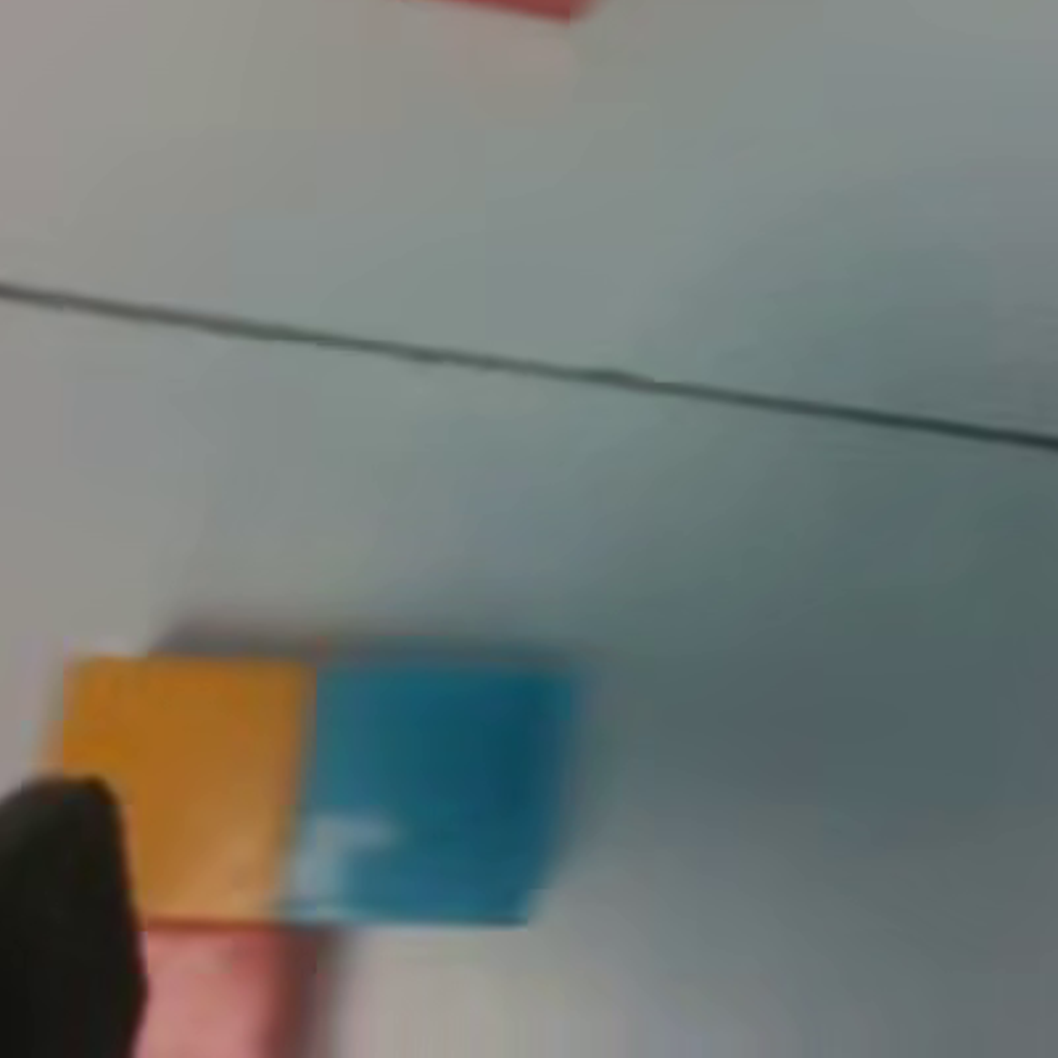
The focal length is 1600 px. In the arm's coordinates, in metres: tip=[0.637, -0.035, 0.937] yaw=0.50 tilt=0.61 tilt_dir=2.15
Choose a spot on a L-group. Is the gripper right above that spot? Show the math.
L-group: at (315, 795)
Spot straight below the gripper: (690, 797)
Gap right in the image ≈ -0.059 m
Gap up in the image ≈ 0.000 m
Image right, in the arm's axes = (cos(yaw), sin(yaw)) = (cos(0.50), sin(0.50)) = (0.878, 0.479)
Image up, in the arm's axes = (-sin(yaw), cos(yaw)) = (-0.479, 0.878)
Move = gap right · image right + gap up · image up = -0.059 · (0.878, 0.479) + 0.000 · (-0.479, 0.878) = (-0.052, -0.028) m
New position = tip + move = (0.637, -0.035) + (-0.052, -0.028) = (0.585, -0.063) m
Distance to move = √((-0.052)² + (-0.028)²) = 0.059 m
Lined up (within 0.02 m)? 0.059 ≥ 0.02, so no
